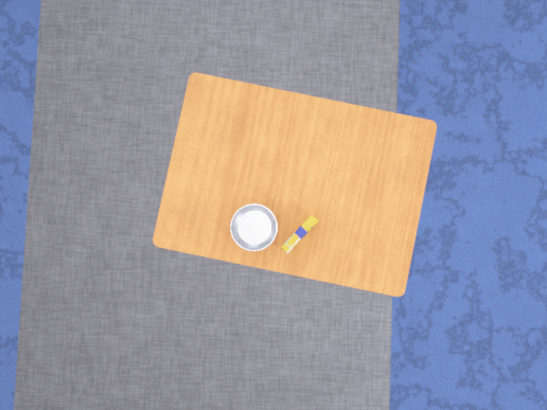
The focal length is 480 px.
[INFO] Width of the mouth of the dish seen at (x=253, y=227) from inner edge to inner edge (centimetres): 8 centimetres
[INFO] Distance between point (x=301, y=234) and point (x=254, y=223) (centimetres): 8 centimetres
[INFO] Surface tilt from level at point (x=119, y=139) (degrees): 0°
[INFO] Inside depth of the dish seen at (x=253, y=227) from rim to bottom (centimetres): 1 centimetre
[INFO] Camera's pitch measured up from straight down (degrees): 6°
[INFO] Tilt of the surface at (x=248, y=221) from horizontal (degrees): 0°
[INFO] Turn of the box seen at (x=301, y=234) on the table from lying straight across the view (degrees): 47°
